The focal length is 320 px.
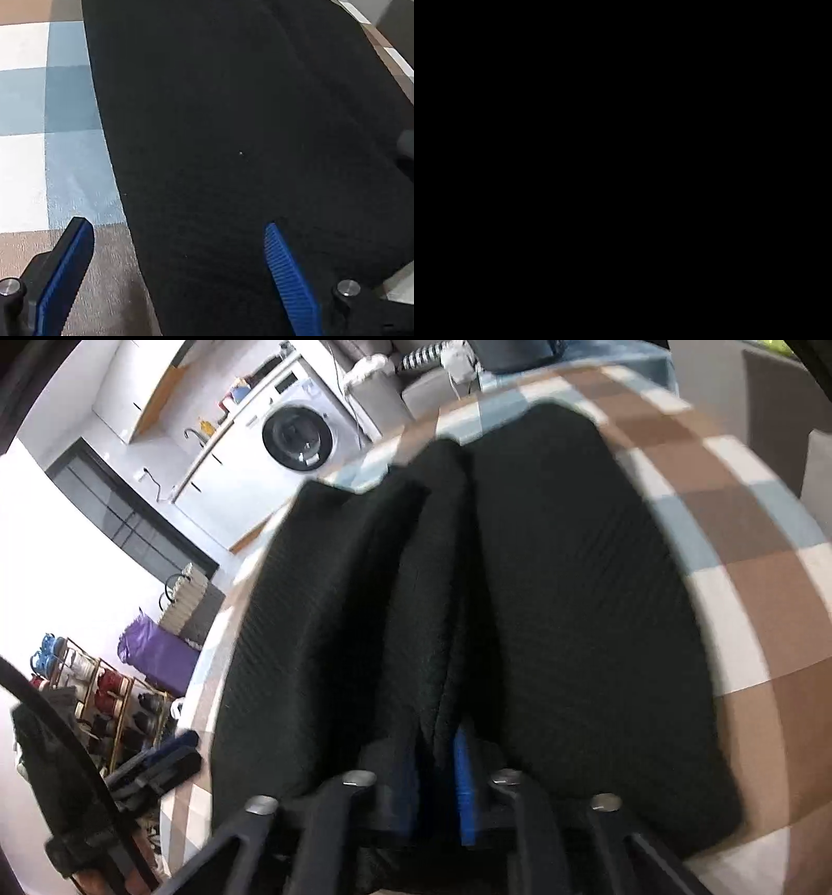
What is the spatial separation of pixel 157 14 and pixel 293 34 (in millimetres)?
155

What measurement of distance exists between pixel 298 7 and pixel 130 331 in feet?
1.30

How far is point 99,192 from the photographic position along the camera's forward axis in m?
0.19

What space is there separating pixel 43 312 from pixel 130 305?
0.10 meters

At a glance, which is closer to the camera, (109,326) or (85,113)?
(109,326)

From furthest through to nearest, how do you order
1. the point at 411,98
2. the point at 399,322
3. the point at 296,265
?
the point at 411,98 > the point at 296,265 > the point at 399,322

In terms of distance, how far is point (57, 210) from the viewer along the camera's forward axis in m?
0.18

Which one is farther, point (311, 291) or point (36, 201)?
point (36, 201)

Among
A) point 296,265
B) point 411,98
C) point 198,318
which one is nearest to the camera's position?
point 296,265

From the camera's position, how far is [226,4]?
309 mm

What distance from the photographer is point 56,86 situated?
0.747 ft

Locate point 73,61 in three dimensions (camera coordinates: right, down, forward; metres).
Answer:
(-0.113, -0.091, 0.248)

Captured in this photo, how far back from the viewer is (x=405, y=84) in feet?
1.26

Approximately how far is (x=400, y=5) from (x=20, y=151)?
0.91 metres

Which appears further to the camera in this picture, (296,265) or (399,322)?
(296,265)

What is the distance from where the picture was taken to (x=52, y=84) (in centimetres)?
22.8

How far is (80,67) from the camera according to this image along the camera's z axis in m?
0.25

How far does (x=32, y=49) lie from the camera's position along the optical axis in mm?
242

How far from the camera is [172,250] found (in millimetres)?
142

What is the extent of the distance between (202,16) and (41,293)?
27.9 centimetres

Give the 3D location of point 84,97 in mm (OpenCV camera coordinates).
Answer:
(-93, -54, 230)

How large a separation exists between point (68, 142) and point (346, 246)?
0.19 meters

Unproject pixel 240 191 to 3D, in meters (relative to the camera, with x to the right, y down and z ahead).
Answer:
(0.017, 0.012, 0.166)
